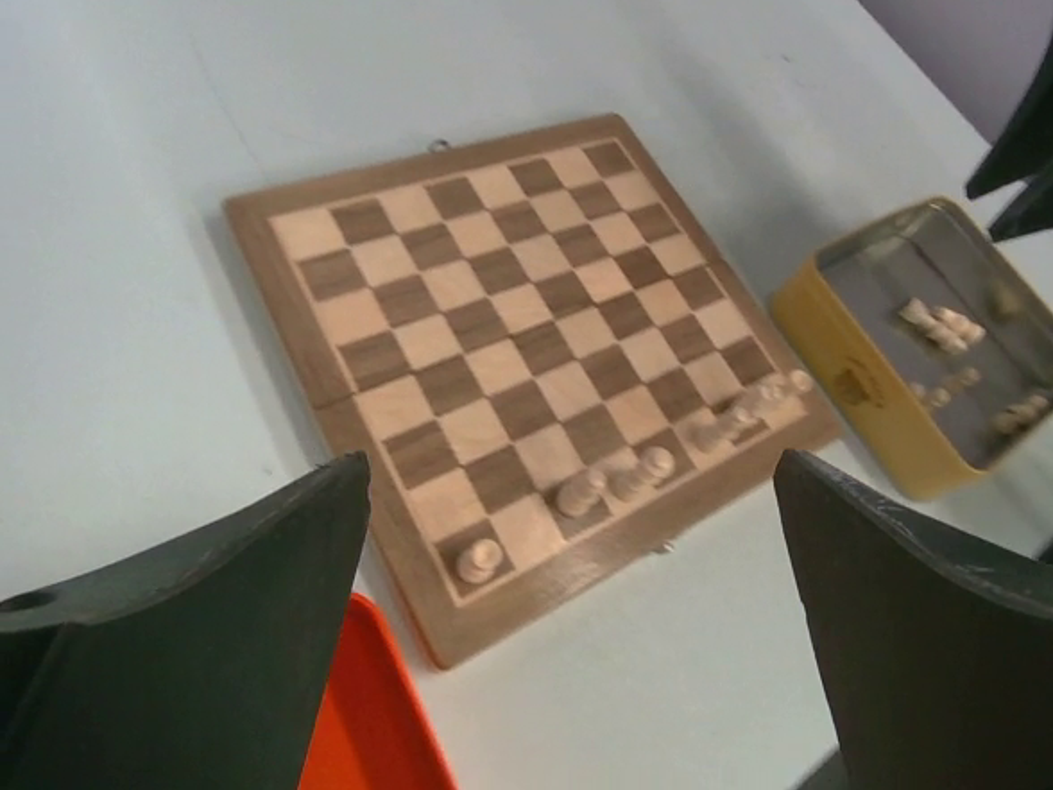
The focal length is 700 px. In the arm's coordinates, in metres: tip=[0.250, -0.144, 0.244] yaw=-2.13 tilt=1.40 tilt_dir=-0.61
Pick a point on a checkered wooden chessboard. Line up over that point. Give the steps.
Checkered wooden chessboard: at (507, 314)
Where the gripper would land: (453, 618)
Error right in the image ≈ 0.019 m
Error up in the image ≈ 0.172 m
Image right, in the arm's axes = (cos(yaw), sin(yaw)) = (cos(-2.13), sin(-2.13)) = (-0.531, -0.848)
Image up, in the arm's axes = (-sin(yaw), cos(yaw)) = (0.848, -0.531)
Move = error right · image right + error up · image up = 0.019 · (-0.531, -0.848) + 0.172 · (0.848, -0.531) = (0.136, -0.107) m
New position = tip + move = (0.250, -0.144) + (0.136, -0.107) = (0.386, -0.251) m
Length of the move = √(0.136² + (-0.107)²) = 0.173 m
Already lined up (within 0.02 m)? 0.173 ≥ 0.02, so no
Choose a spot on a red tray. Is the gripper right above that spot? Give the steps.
Red tray: at (371, 744)
Where the gripper would land: (453, 618)
Error right in the image ≈ -0.031 m
Error up in the image ≈ -0.052 m
Image right, in the arm's axes = (cos(yaw), sin(yaw)) = (cos(-2.13), sin(-2.13)) = (-0.531, -0.848)
Image up, in the arm's axes = (-sin(yaw), cos(yaw)) = (0.848, -0.531)
Move = error right · image right + error up · image up = -0.031 · (-0.531, -0.848) + (-0.052) · (0.848, -0.531) = (-0.028, 0.054) m
New position = tip + move = (0.250, -0.144) + (-0.028, 0.054) = (0.222, -0.090) m
Length of the move = √((-0.028)² + 0.054²) = 0.061 m
Lined up (within 0.02 m)? 0.061 ≥ 0.02, so no
